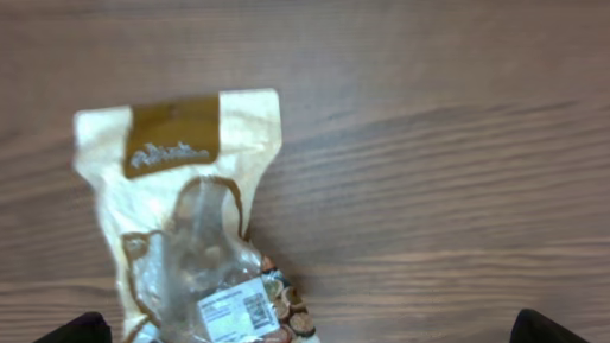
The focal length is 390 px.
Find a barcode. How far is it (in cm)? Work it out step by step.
Pixel: (253, 302)
Opposite edges: (252, 296), (264, 324)
Size in the image = √((264 − 252)² + (324 − 296)²) = 30 px
Actual size ≈ 2.2 cm
Distance = focal length × actual size / size in the image = 390 × 2.2 / 30 = 28.6 cm
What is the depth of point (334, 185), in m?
0.31
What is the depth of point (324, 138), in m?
0.31
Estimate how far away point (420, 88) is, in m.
0.31
